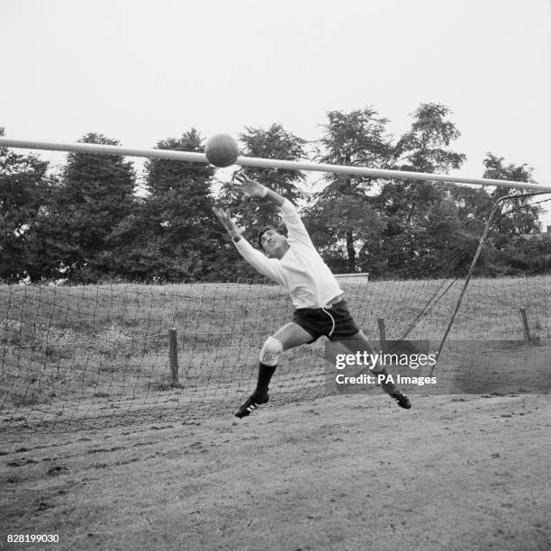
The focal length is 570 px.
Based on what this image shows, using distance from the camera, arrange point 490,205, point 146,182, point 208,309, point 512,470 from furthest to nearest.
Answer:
point 146,182 → point 490,205 → point 208,309 → point 512,470

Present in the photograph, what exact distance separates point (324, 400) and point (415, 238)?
40.2 feet

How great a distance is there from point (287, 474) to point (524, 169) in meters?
31.1

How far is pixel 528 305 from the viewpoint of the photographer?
61.6 feet

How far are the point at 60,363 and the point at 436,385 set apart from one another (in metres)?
7.52

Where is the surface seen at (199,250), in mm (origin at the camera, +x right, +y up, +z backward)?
(-2811, 915, -20953)

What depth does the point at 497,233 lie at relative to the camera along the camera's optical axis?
20547 mm

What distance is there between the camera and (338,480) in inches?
218

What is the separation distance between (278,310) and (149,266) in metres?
8.14

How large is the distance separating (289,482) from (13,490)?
8.79ft

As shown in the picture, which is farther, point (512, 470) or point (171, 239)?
point (171, 239)

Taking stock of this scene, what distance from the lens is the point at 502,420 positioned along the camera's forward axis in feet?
24.4

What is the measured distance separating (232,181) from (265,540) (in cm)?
276

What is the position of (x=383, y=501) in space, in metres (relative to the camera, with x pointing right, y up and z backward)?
(0.95, -1.99, -4.98)

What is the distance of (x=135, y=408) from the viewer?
8.75m

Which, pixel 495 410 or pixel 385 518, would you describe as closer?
pixel 385 518

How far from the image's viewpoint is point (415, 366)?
36.1 ft

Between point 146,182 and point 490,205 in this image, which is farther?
point 146,182

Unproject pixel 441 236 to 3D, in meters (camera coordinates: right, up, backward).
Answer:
(5.67, 1.34, -19.36)

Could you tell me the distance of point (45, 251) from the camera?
80.8ft

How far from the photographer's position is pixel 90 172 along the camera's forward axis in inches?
1016

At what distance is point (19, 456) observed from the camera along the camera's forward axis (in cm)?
656

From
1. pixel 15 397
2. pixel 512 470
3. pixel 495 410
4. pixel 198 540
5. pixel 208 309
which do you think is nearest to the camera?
pixel 198 540
